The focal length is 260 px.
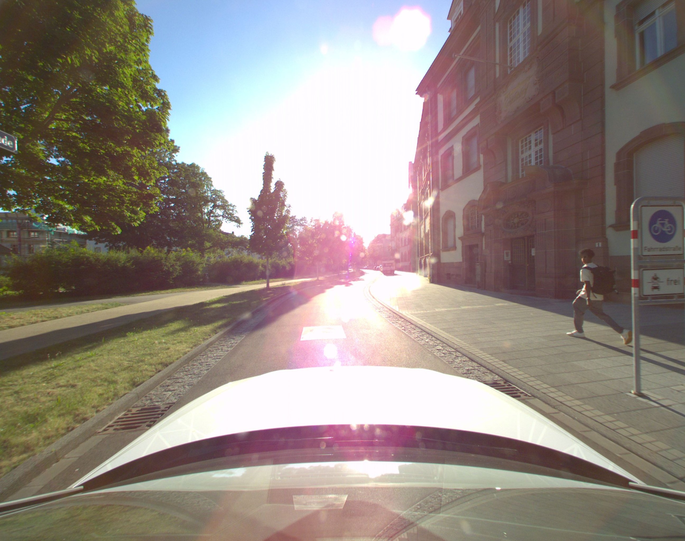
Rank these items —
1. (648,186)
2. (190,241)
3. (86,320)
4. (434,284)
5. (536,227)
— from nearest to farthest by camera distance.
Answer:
(86,320) → (648,186) → (536,227) → (434,284) → (190,241)

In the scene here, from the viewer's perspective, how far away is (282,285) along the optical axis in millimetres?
20119

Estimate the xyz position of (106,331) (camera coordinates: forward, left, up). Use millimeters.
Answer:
(5889, 5529, -1419)

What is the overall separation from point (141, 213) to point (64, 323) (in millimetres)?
4943

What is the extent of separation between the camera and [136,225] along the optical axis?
9353mm

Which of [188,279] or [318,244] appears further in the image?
[318,244]

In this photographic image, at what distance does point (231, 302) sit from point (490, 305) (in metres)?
9.98

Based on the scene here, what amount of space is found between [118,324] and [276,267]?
25177 millimetres

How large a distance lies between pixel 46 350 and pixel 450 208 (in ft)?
61.3

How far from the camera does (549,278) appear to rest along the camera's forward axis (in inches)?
377

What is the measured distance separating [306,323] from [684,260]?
997 centimetres

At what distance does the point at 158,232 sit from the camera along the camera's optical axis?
4081 cm

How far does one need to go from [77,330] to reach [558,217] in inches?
581

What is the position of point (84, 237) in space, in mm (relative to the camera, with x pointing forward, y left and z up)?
(38293, 39272, 4598)

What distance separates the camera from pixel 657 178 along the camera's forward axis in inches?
287

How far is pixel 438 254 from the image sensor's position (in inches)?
744

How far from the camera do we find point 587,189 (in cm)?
879

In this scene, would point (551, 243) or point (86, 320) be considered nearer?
point (86, 320)

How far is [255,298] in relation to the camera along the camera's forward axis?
12375mm

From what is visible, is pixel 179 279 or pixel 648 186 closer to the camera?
pixel 648 186

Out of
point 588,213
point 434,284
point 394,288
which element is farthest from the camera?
point 434,284

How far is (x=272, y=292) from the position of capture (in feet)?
49.9

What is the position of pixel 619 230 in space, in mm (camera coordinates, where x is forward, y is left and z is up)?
(8014, -8520, 1200)
